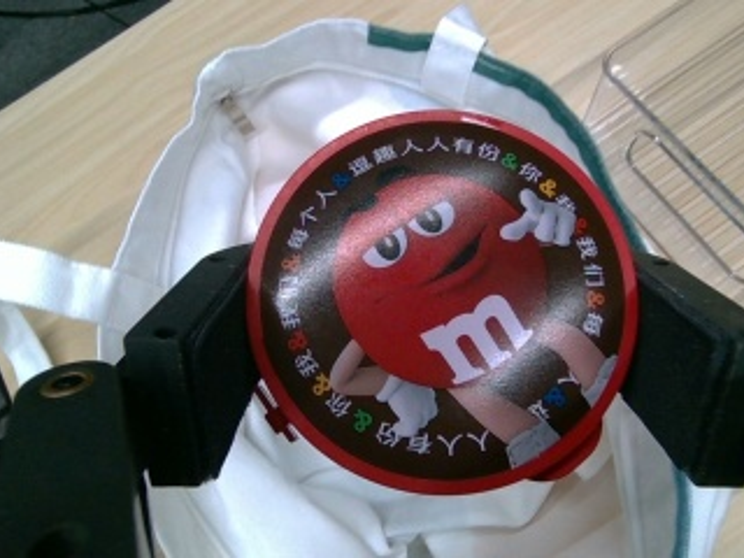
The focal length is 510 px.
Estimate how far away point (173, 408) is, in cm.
6.8
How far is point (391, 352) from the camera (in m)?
0.070
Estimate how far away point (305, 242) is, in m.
0.075
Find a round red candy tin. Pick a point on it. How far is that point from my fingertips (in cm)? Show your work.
Where the fingertips would meet: pixel (445, 288), depth ≈ 11.2 cm
Round red candy tin: pixel (442, 280), depth ≈ 7.1 cm
Forward = object depth − fingertip depth = 7.1 − 11.2 = -4.1 cm
Right of the fingertips ≈ -0.4 cm
Down from the fingertips ≈ -0.2 cm
Straight-line distance = √(forward² + right² + down²) = √((-4.1)² + (-0.4)² + (-0.2)²) = 4.1 cm
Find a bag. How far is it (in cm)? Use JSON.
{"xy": [347, 73], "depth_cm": 26.3}
